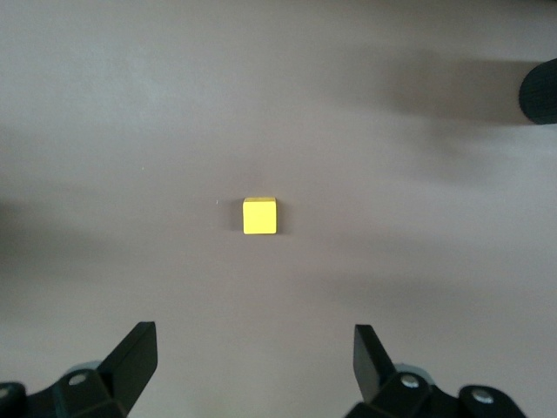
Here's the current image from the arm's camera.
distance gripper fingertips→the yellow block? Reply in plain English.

Estimated at 0.345 m.

